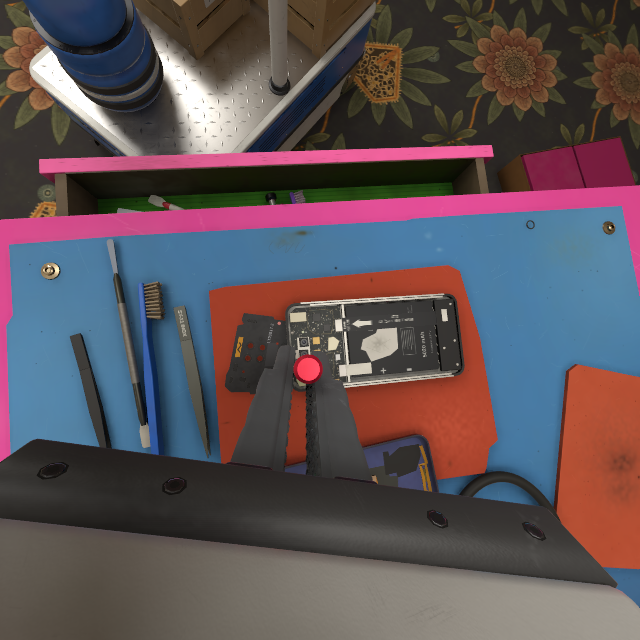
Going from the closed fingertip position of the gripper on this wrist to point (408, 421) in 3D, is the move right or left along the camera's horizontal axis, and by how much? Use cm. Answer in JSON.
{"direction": "right", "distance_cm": 9.4}

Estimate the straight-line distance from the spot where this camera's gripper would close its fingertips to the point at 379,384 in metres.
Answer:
0.096

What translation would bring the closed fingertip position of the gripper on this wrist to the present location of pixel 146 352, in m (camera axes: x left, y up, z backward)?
(0.129, 0.004, -0.037)

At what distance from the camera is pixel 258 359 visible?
258 mm

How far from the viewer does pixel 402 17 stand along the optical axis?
3.901 ft

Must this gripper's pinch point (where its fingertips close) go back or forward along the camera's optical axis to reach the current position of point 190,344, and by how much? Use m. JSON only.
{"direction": "forward", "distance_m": 0.049}

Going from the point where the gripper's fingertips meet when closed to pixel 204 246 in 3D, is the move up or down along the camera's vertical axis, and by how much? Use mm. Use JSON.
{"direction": "up", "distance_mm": 97}

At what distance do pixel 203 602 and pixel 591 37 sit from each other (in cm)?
214.7

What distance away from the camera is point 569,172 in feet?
3.520

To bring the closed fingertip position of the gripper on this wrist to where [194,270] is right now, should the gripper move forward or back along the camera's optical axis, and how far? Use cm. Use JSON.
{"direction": "forward", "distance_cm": 5.8}

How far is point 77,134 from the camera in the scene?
1002mm

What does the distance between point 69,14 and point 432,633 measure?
0.925 meters

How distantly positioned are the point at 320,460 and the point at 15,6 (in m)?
1.786

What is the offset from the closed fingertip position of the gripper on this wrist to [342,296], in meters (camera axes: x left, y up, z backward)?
(-0.034, 0.052, -0.066)

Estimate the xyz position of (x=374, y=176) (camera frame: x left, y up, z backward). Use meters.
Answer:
(-0.064, 0.168, -0.348)

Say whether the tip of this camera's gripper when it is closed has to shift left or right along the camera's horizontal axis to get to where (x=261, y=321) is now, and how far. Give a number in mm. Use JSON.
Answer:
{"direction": "left", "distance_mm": 38}

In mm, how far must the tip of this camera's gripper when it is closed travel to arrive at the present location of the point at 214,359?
91

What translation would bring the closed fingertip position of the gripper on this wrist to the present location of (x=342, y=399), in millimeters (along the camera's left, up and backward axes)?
(-24, -7, 66)

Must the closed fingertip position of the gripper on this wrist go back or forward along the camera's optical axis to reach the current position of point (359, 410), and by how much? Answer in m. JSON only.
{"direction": "forward", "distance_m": 0.059}

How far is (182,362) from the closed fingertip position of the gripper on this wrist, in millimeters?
117
